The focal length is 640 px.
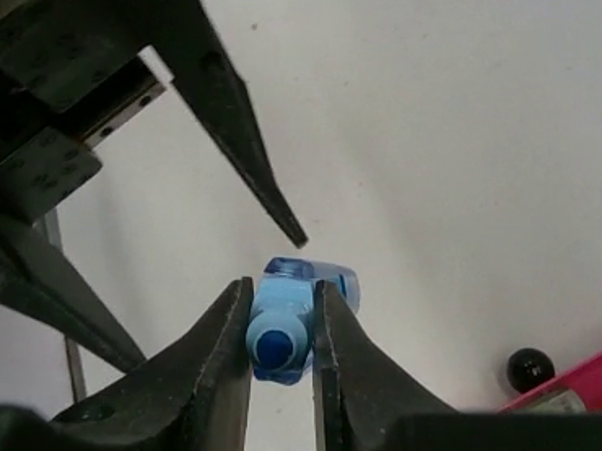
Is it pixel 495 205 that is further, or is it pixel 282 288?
pixel 495 205

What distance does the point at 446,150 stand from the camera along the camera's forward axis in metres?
0.50

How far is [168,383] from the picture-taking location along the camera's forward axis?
3.39 inches

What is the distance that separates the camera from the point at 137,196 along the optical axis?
529mm

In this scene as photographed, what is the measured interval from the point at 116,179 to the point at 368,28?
254 mm

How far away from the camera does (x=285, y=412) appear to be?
44.7 cm

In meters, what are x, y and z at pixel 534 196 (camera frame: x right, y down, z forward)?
(0.177, -0.022, 0.478)

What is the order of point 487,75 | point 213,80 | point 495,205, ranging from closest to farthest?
point 213,80
point 495,205
point 487,75

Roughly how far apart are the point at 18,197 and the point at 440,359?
0.31 meters

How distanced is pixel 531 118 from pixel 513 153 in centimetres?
3.5

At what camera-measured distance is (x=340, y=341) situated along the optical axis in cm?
10.4

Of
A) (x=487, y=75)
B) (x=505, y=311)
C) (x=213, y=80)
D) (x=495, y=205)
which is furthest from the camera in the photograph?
(x=487, y=75)

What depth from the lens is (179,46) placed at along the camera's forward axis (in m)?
0.20

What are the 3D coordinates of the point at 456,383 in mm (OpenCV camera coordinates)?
(107, 109, 436)

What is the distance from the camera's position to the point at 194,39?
19.5 cm

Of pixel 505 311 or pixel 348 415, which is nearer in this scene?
pixel 348 415

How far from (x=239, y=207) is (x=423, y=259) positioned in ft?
0.49

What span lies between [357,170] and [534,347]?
18.7cm

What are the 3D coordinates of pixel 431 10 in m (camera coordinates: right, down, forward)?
(0.115, -0.188, 0.554)

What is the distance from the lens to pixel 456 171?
19.44 inches

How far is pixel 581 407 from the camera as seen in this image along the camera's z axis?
397 millimetres

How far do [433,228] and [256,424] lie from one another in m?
0.19
